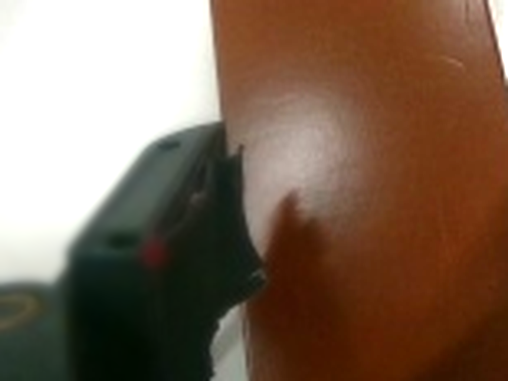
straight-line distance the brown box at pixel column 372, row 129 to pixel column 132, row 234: 2.2 in
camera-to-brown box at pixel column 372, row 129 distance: 4.7 in
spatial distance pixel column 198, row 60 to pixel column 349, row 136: 3.6 in
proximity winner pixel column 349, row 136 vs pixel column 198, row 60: pixel column 349, row 136
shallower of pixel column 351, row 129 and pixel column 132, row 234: pixel column 132, row 234
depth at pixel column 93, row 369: 3.1 in
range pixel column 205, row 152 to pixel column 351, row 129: 1.4 in
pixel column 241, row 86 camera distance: 5.1 in
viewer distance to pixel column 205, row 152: 3.8 in
